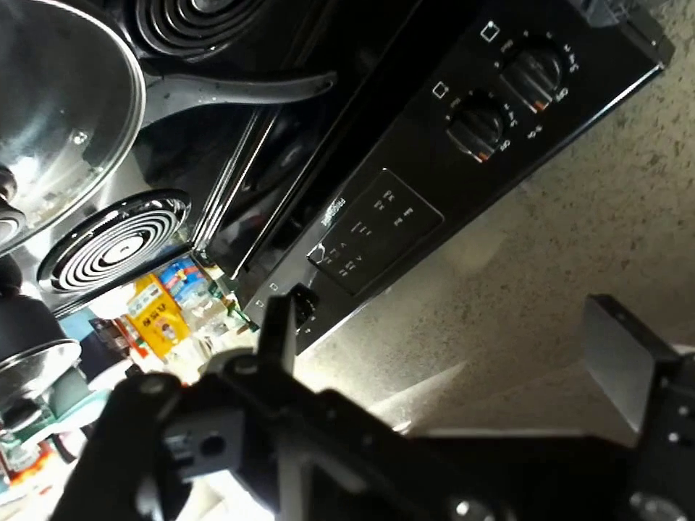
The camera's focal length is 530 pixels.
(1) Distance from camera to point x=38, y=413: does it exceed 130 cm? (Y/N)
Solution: N.
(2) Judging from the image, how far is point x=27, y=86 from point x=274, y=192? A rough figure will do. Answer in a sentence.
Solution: The distance of point x=27, y=86 from point x=274, y=192 is about 51 cm.
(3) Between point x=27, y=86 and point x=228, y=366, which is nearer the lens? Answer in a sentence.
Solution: Between point x=228, y=366 and point x=27, y=86, the one closer to the camera is point x=228, y=366.
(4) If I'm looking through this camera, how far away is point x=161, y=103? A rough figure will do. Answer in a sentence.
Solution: In camera coordinates, point x=161, y=103 has a depth of 41 cm.
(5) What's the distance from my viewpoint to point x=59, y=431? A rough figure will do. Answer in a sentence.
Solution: The depth of point x=59, y=431 is 132 cm.
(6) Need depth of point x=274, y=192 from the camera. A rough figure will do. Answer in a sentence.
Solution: The camera sees point x=274, y=192 at a depth of 80 cm.
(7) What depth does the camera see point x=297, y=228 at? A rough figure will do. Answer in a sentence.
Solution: From the lens, point x=297, y=228 is about 79 cm away.
